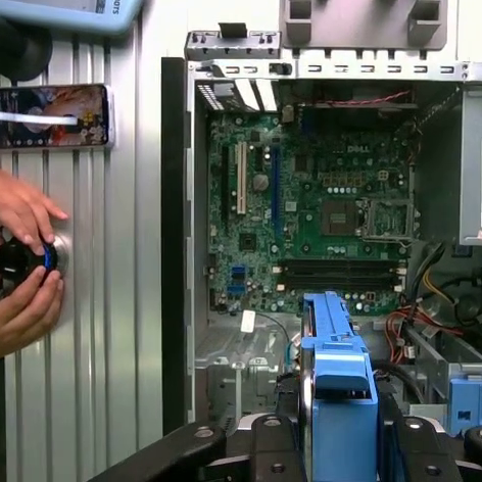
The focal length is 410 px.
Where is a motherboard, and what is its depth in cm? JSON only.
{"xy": [312, 213], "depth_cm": 49.7}
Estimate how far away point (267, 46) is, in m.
0.374
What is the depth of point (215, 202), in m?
0.498
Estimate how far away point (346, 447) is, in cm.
13.0
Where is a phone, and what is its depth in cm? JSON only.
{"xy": [45, 116], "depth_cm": 50.1}
